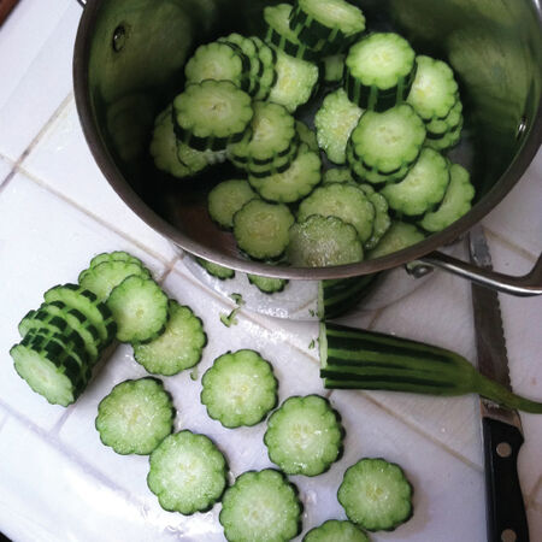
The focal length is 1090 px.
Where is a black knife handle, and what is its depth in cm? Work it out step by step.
Pixel: (504, 483)
Edges: (498, 420), (508, 541)
Size in the image = √((508 - 498)² + (541 - 420)²) = 121 px
Physical size ≈ 6.9 cm
Distance = focal length · physical size / size in the image = 1090 · 6.9 / 121 = 62.2 cm
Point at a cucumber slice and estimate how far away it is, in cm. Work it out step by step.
Pixel: (187, 473)
Edges: (184, 431), (189, 513)
Size in the image = √((189 - 184)² + (513 - 431)²) = 82 px
Physical size ≈ 4.7 cm
Distance = focal length · physical size / size in the image = 1090 · 4.7 / 82 = 62.5 cm
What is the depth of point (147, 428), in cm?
63.0
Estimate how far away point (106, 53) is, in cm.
56.7
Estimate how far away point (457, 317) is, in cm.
65.9
